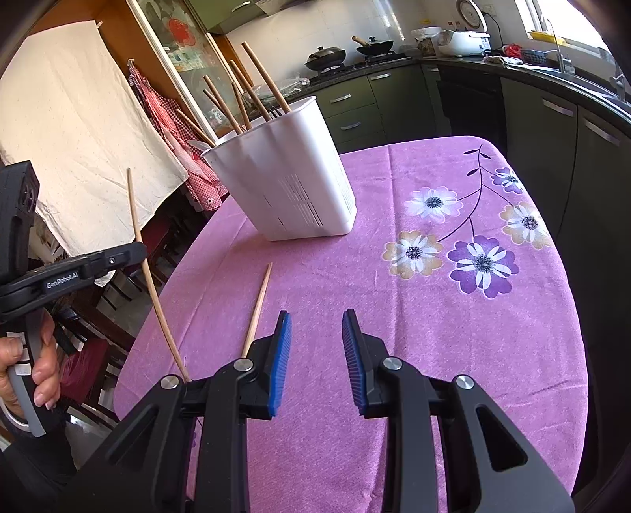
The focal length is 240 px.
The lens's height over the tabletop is 7.3 inches.
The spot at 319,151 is 4.3 inches above the tabletop.
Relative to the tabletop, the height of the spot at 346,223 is 0.6 inches.
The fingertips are 3.1 inches off the tabletop.
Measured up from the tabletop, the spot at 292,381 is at 0.0 inches.
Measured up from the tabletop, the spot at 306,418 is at 0.0 inches.
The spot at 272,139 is 5.5 inches above the tabletop.
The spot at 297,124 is 5.7 inches above the tabletop.
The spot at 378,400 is 4.2 inches above the tabletop.
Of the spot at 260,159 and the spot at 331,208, the spot at 260,159 is higher.
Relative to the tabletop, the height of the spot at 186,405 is 5.2 inches.
